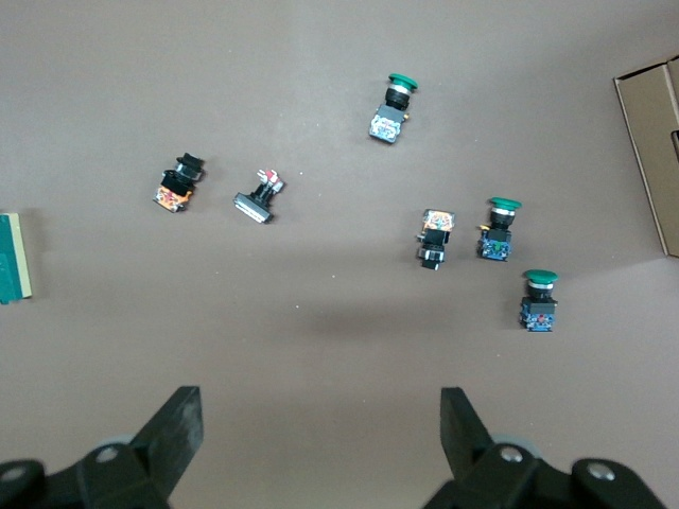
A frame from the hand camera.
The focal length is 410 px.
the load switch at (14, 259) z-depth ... 0.562m.
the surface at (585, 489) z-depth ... 0.091m.
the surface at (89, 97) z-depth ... 0.537m.
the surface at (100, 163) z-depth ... 0.552m.
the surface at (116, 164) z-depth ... 0.551m.
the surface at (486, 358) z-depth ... 0.574m.
